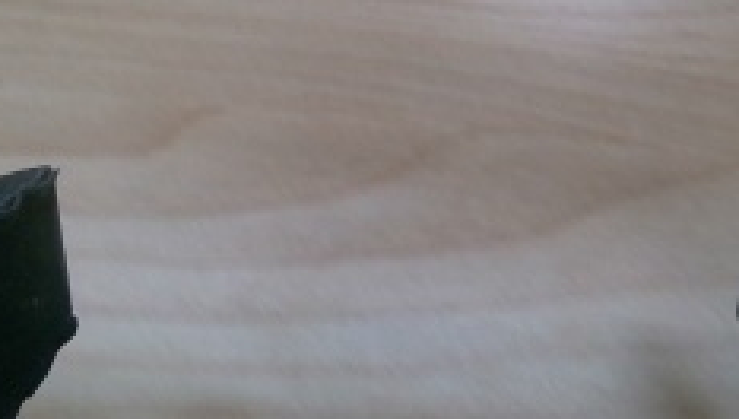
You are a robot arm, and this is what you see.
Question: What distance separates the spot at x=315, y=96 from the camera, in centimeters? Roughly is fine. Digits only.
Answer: 15

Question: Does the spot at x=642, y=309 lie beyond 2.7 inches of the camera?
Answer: yep

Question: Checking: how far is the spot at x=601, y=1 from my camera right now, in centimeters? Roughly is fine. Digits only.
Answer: 15

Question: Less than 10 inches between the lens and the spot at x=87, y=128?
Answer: yep

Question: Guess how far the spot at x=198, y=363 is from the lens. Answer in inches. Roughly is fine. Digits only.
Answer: 5

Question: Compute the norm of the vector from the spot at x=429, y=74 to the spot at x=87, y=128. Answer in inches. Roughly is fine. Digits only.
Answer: 3

